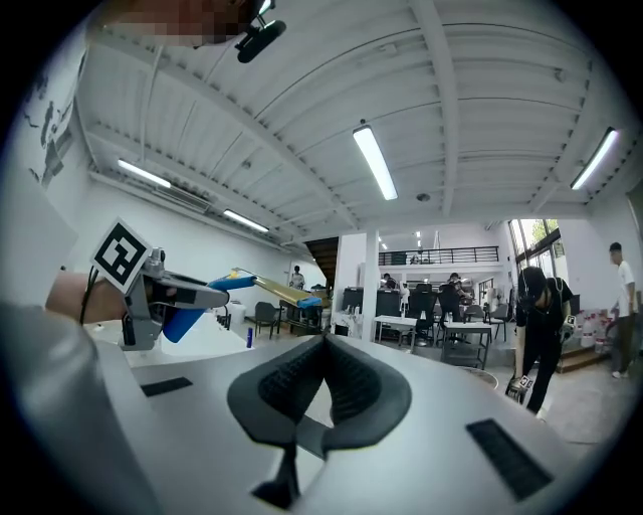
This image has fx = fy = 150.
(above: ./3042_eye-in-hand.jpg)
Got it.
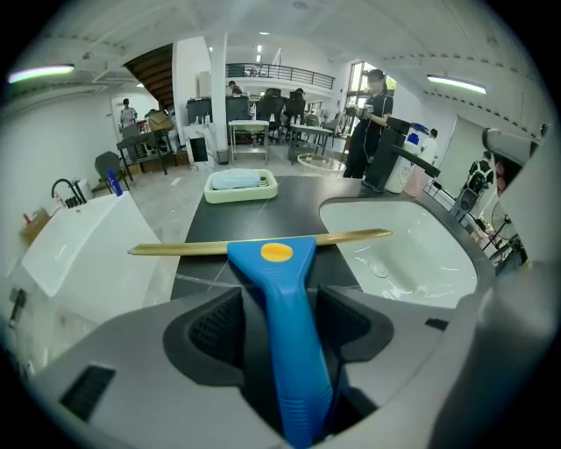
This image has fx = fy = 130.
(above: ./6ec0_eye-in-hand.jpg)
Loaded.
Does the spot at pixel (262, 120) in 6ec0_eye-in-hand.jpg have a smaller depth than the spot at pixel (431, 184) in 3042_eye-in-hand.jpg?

No

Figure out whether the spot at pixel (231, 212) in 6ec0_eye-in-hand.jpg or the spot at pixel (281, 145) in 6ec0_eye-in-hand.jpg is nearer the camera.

spot at pixel (231, 212) in 6ec0_eye-in-hand.jpg

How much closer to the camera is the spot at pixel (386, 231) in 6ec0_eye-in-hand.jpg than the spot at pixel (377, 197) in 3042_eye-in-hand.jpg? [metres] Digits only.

2.6

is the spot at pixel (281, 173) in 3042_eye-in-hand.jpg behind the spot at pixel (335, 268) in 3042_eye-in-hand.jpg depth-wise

No

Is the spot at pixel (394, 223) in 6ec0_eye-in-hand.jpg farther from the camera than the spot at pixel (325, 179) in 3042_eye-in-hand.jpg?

No

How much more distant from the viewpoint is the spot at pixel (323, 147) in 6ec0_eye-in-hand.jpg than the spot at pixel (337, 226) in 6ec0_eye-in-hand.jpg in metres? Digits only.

2.5

